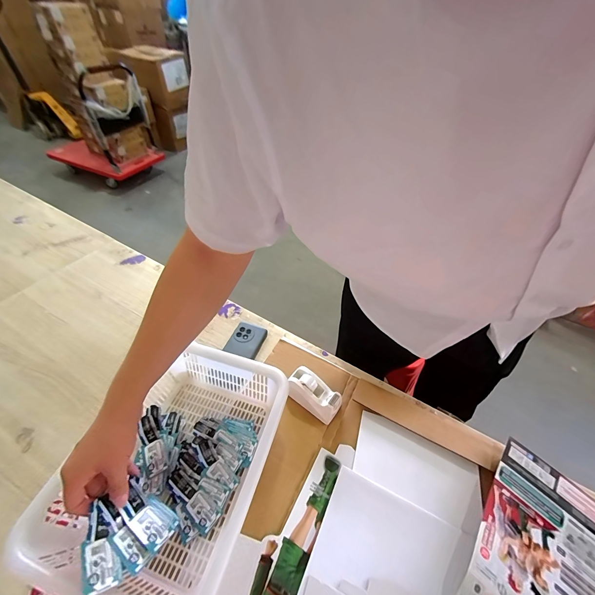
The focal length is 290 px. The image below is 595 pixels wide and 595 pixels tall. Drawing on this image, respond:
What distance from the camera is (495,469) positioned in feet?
1.645

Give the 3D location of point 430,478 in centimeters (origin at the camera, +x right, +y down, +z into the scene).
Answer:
(23.7, 32.3, 51.1)

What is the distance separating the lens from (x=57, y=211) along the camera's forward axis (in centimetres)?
102.9

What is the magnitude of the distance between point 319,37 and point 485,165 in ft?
0.465

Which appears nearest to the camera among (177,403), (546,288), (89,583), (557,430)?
(546,288)

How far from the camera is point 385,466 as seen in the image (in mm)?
520

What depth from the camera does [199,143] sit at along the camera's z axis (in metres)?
0.274

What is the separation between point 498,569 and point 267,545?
336 mm

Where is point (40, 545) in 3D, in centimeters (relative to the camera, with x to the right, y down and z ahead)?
(-32.6, 31.5, 36.2)

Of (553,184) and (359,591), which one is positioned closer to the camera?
(553,184)

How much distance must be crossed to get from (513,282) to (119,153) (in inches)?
113.62

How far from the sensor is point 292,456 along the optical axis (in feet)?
1.706

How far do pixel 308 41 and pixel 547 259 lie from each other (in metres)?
0.271

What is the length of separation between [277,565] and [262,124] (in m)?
0.566

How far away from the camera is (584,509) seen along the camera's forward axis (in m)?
0.468

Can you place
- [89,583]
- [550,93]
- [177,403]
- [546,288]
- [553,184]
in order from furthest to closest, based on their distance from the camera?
[177,403] → [89,583] → [546,288] → [553,184] → [550,93]

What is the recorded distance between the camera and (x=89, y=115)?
2.008 meters

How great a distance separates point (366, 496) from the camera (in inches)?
19.18

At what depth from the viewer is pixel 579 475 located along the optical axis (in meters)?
1.289

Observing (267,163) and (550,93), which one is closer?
(550,93)

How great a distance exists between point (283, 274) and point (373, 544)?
129.4 cm

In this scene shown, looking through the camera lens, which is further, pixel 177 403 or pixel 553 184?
pixel 177 403

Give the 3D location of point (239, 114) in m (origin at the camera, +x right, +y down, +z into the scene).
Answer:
(-0.044, -0.137, 0.214)
